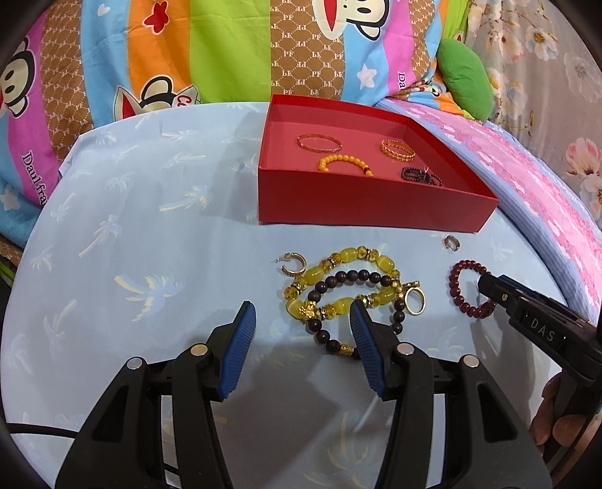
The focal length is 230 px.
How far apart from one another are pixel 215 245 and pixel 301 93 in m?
0.35

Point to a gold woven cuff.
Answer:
[397, 148]

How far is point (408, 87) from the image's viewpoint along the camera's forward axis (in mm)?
454

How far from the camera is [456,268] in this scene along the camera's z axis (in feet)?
0.55

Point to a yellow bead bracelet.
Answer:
[338, 280]

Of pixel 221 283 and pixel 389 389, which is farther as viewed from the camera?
pixel 221 283

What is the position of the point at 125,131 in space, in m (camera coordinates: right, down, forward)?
(-0.295, -0.189, 0.269)

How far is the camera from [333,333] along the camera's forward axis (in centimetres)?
13.0

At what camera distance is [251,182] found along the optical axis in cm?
21.8

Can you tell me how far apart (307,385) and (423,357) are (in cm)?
6.7

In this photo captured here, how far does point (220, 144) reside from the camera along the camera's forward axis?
27.0cm

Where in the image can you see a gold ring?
(414, 301)

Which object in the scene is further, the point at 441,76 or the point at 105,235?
the point at 441,76

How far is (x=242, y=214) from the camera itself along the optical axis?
7.35 inches

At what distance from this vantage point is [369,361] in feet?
0.27

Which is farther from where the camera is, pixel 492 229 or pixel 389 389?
pixel 492 229

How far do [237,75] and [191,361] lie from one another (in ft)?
1.37

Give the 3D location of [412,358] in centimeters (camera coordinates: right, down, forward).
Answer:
(3.9, 4.0, 6.7)

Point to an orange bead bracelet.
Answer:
(344, 164)

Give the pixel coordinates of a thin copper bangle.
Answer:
(319, 143)

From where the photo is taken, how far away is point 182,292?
135 mm

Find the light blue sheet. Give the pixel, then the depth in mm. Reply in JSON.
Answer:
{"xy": [150, 240], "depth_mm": 158}
